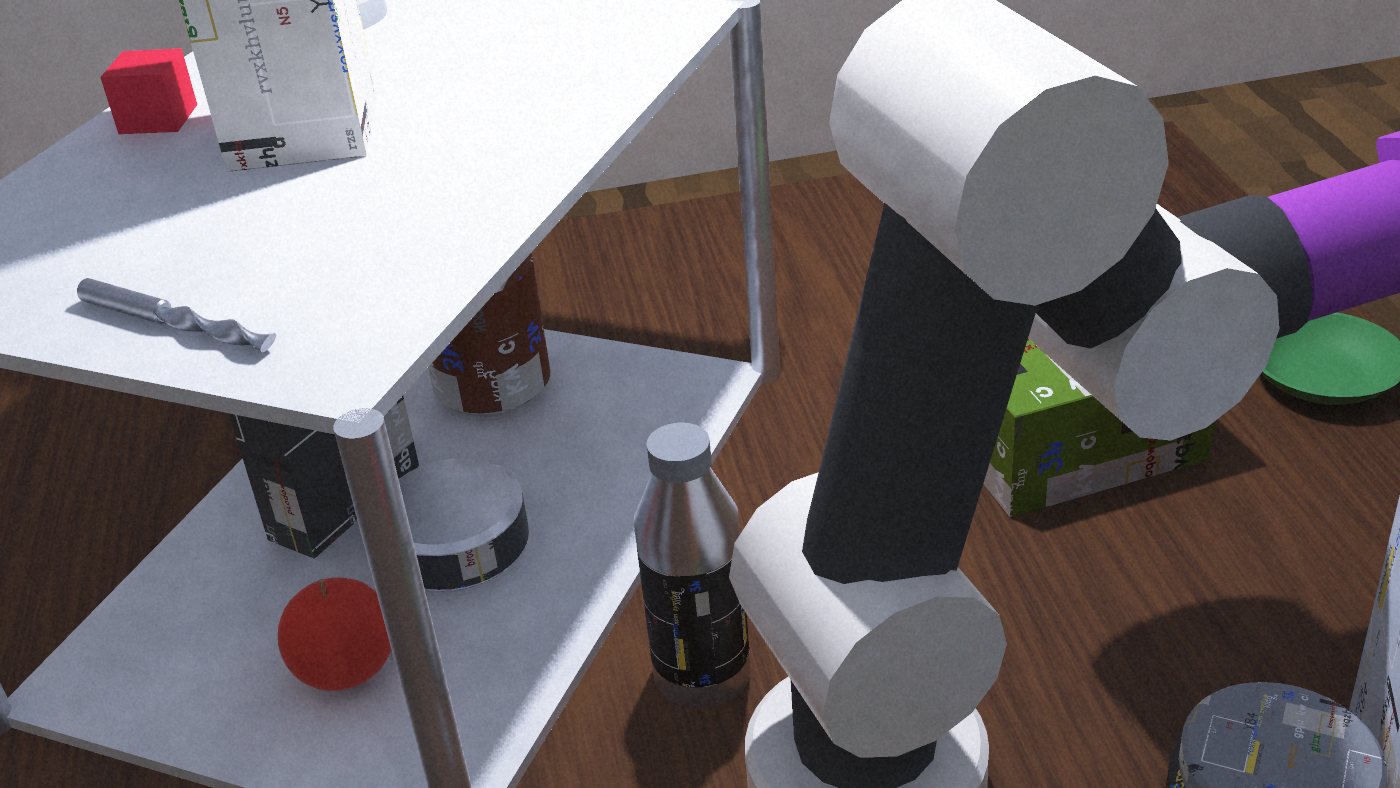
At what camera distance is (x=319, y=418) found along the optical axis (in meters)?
0.604

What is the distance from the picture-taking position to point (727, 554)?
76.9 centimetres

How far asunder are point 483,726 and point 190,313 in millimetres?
275

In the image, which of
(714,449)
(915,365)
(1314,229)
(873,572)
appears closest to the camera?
(915,365)

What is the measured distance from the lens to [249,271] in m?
0.696

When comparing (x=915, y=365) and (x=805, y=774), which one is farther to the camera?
(x=805, y=774)

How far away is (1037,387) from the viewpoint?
0.898 meters

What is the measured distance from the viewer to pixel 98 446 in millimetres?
1047

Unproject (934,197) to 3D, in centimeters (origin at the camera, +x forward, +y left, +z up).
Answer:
(55.3, -8.2, 6.9)

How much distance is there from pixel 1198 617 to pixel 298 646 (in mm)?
472

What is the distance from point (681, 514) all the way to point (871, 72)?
0.823ft

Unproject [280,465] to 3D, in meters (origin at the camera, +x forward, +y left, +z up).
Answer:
(0.887, 0.235, -0.040)

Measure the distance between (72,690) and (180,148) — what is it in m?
0.298

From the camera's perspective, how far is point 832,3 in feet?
9.475

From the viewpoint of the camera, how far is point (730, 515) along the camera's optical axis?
0.767 meters

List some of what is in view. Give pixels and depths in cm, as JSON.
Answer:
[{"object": "can", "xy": [464, 521], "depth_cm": 88.8}, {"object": "cube", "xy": [149, 91], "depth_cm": 80.6}]

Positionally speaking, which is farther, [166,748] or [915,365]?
[166,748]

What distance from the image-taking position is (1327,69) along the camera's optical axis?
125.46 inches
